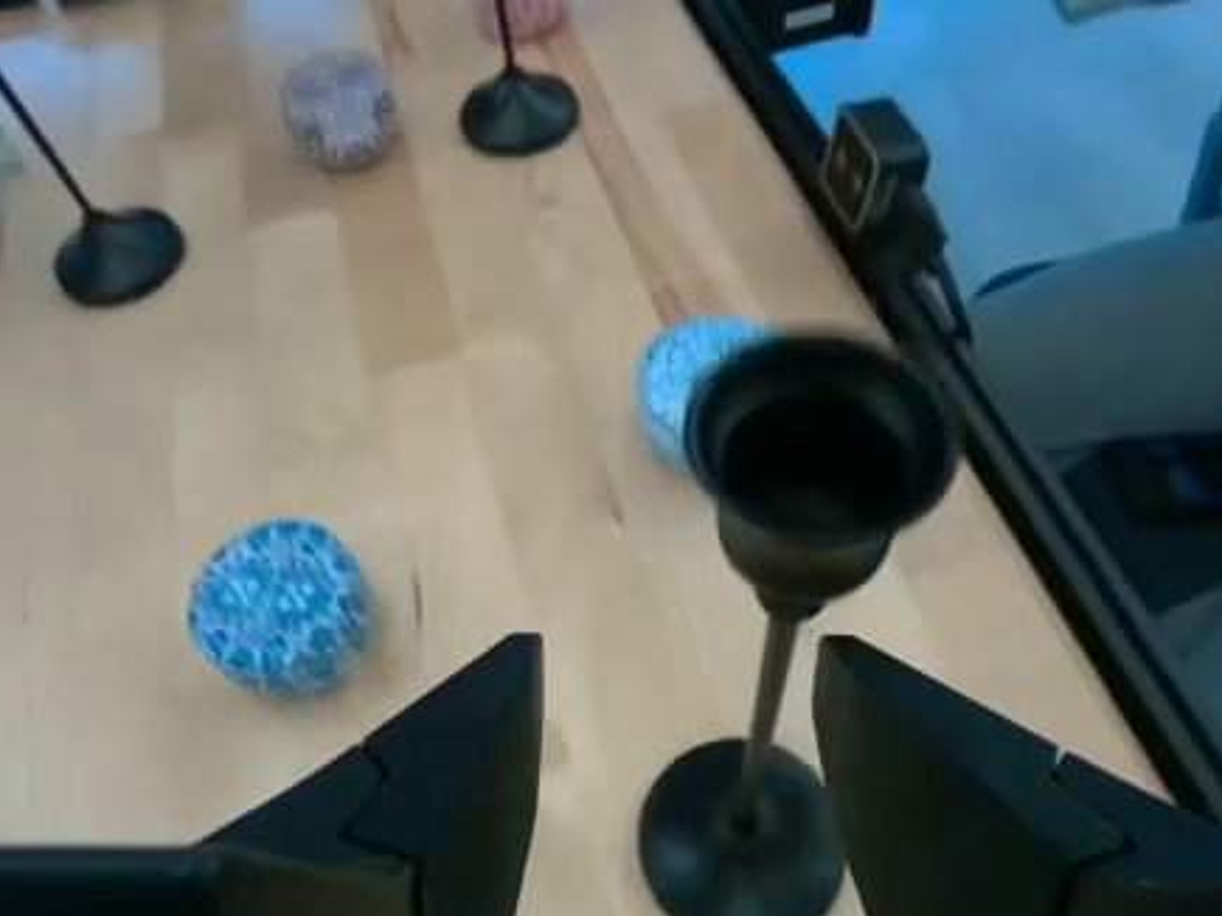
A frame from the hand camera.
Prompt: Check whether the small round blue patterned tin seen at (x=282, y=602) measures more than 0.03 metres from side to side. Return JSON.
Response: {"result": true}

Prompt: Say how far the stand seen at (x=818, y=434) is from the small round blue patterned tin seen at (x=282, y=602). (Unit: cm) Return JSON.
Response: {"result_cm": 25.9}

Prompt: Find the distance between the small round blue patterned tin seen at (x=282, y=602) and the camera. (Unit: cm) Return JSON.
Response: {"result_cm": 33.3}

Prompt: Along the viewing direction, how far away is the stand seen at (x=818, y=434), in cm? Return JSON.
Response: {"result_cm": 12.2}

